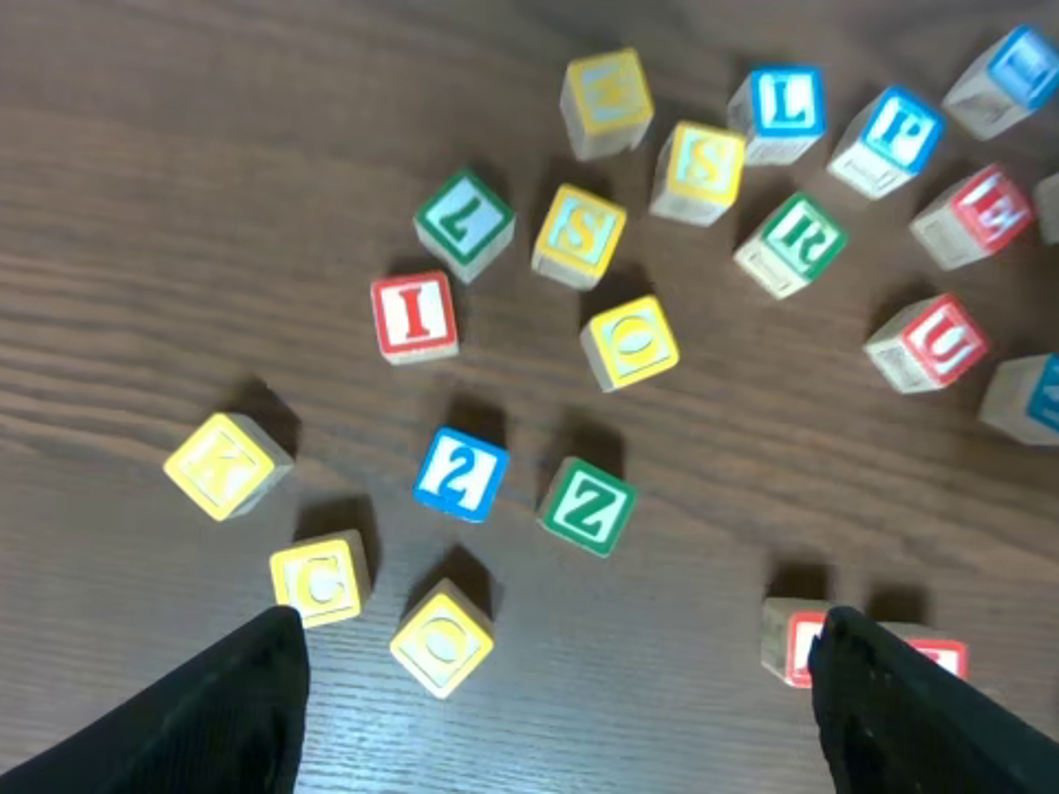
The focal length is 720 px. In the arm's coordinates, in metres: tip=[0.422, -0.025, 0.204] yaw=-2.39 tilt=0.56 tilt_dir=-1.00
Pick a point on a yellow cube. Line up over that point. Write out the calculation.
Yellow cube: pixel (444, 642)
Where the gripper would land: (493, 521)
Offset right in the picture ≈ -0.018 m
Offset up in the picture ≈ -0.044 m
Picture right, in the arm's axes = (cos(yaw), sin(yaw)) = (cos(-2.39), sin(-2.39)) = (-0.731, -0.683)
Picture up, in the arm's axes = (-sin(yaw), cos(yaw)) = (0.683, -0.731)
Move = offset right × picture right + offset up × picture up = -0.018 × (-0.731, -0.683) + (-0.044) × (0.683, -0.731) = (-0.017, 0.044) m
Target = tip + move = (0.422, -0.025) + (-0.017, 0.044) = (0.405, 0.019) m
Length of the move = √((-0.017)² + 0.044²) = 0.047 m
Lined up to begin with (within 0.02 m)? 0.047 ≥ 0.02, so no
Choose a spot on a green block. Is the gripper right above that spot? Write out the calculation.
Green block: pixel (585, 508)
Where the gripper would land: (493, 521)
Offset right in the picture ≈ 0.034 m
Offset up in the picture ≈ 0.008 m
Picture right, in the arm's axes = (cos(yaw), sin(yaw)) = (cos(-2.39), sin(-2.39)) = (-0.731, -0.683)
Picture up, in the arm's axes = (-sin(yaw), cos(yaw)) = (0.683, -0.731)
Move = offset right × picture right + offset up × picture up = 0.034 × (-0.731, -0.683) + 0.008 × (0.683, -0.731) = (-0.019, -0.029) m
Target = tip + move = (0.422, -0.025) + (-0.019, -0.029) = (0.403, -0.054) m
Length of the move = √((-0.019)² + (-0.029)²) = 0.035 m
Lined up (within 0.02 m)? 0.035 ≥ 0.02, so no
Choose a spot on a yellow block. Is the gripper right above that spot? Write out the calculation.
Yellow block: pixel (316, 570)
Where the gripper would land: (493, 521)
Offset right in the picture ≈ -0.067 m
Offset up in the picture ≈ -0.016 m
Picture right, in the arm's axes = (cos(yaw), sin(yaw)) = (cos(-2.39), sin(-2.39)) = (-0.731, -0.683)
Picture up, in the arm's axes = (-sin(yaw), cos(yaw)) = (0.683, -0.731)
Move = offset right × picture right + offset up × picture up = -0.067 × (-0.731, -0.683) + (-0.016) × (0.683, -0.731) = (0.038, 0.057) m
Target = tip + move = (0.422, -0.025) + (0.038, 0.057) = (0.460, 0.032) m
Length of the move = √(0.038² + 0.057²) = 0.069 m
Lined up (within 0.02 m)? 0.069 ≥ 0.02, so no
